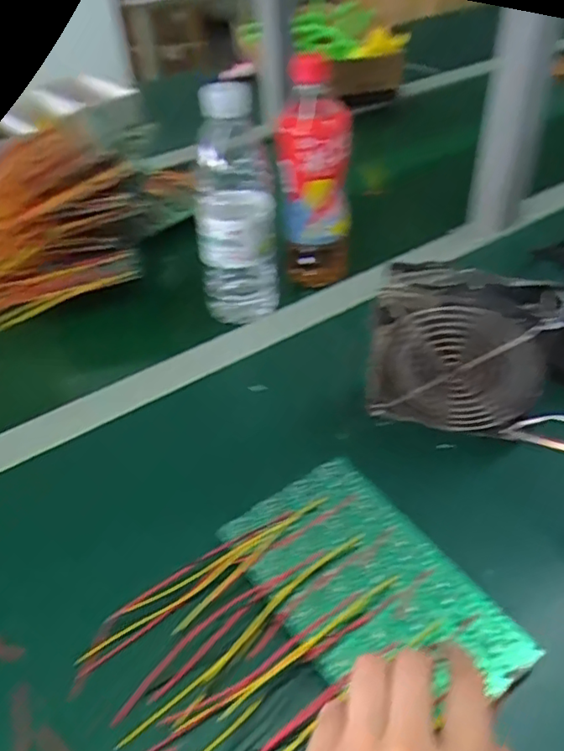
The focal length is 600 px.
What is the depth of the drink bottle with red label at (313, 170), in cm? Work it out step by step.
Edge pixels: (313, 53), (313, 288)
Physical size: about 22.7 cm
Size in the image = 288 - 53 = 235 px
Distance = focal length * physical size / size in the image = 600 * 22.7 / 235 = 58.0 cm
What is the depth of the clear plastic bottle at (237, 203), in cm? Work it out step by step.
Edge pixels: (229, 81), (240, 325)
Physical size: about 22.5 cm
Size in the image = sqrt((240 - 229)^2 + (325 - 81)^2) = 244 px
Distance = focal length * physical size / size in the image = 600 * 22.5 / 244 = 55.3 cm
